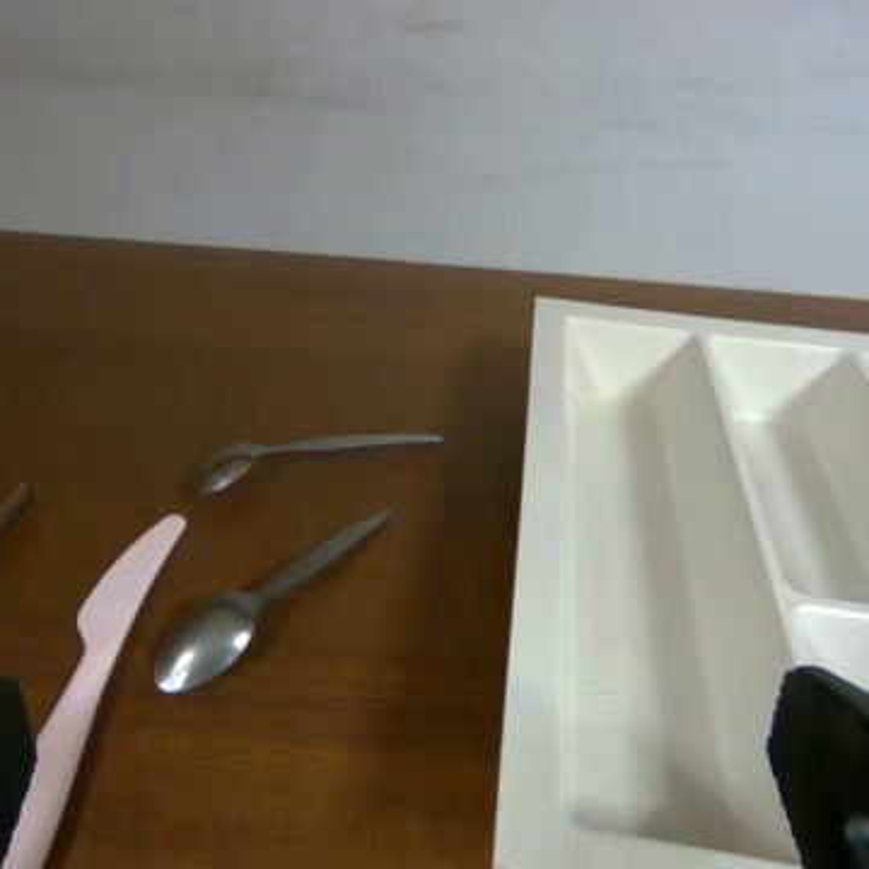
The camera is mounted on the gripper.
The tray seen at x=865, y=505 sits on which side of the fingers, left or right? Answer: right
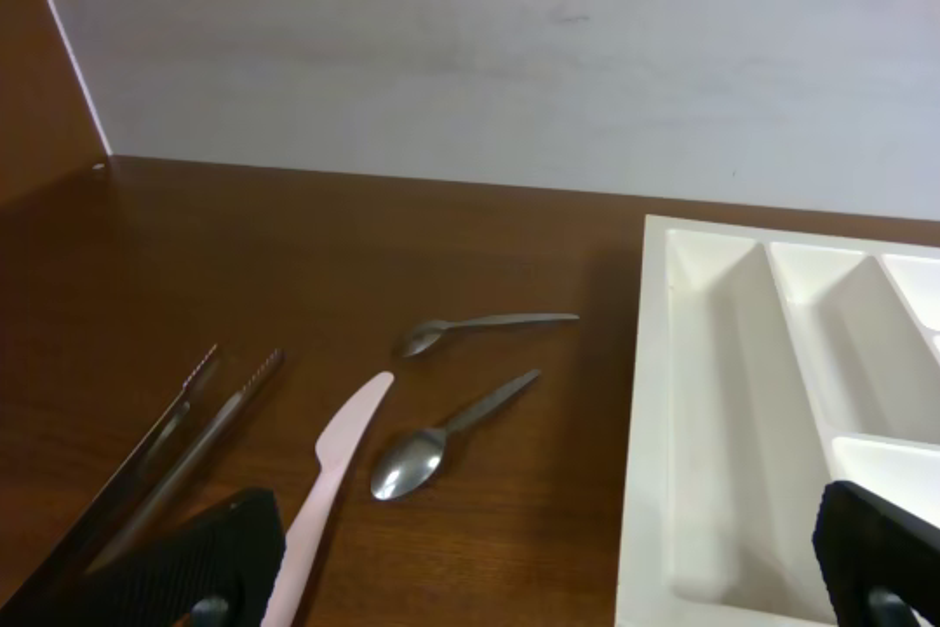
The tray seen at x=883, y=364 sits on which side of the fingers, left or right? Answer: right
